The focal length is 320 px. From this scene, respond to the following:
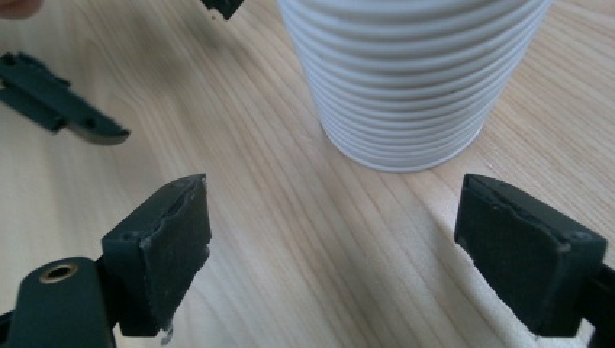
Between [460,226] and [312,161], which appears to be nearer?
[460,226]

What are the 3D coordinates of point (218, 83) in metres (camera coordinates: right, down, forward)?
(-0.048, -0.049, 0.172)

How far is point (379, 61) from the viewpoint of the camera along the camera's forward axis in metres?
0.07

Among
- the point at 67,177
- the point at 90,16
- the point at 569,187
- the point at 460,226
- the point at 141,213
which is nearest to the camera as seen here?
the point at 141,213

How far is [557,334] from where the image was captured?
6.6 cm

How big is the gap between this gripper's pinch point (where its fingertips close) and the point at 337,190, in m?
0.02

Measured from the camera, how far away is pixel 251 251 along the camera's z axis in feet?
0.44

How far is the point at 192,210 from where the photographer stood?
0.08 m

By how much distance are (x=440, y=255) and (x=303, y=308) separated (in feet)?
0.18

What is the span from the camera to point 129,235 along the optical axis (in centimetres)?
6.3

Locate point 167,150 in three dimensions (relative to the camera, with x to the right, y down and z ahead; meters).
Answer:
(-0.072, -0.012, 0.164)

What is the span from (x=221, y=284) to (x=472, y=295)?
96 mm

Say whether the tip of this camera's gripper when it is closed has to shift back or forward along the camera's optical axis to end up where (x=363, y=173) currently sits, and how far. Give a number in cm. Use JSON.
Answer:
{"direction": "forward", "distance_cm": 2.2}

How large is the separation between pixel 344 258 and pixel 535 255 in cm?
6.9

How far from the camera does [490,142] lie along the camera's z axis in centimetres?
12.7

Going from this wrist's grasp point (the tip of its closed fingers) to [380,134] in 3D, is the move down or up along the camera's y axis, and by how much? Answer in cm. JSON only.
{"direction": "up", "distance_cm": 2.0}

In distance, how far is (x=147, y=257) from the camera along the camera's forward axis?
62 mm

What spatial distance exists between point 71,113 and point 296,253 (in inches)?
3.71

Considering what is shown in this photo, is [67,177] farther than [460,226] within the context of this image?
Yes

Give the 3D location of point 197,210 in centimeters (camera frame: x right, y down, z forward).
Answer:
(-3.0, 1.0, 8.6)

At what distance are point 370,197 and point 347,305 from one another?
43 millimetres

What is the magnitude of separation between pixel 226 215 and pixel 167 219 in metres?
0.07

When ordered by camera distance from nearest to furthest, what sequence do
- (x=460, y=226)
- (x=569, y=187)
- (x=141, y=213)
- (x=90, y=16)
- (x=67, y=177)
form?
1. (x=141, y=213)
2. (x=460, y=226)
3. (x=569, y=187)
4. (x=67, y=177)
5. (x=90, y=16)

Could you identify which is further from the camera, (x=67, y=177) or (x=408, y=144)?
(x=67, y=177)

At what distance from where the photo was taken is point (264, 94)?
0.16 m

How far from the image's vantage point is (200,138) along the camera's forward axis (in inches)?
6.34

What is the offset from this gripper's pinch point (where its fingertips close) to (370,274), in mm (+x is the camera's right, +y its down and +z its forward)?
(15, 32, 7)
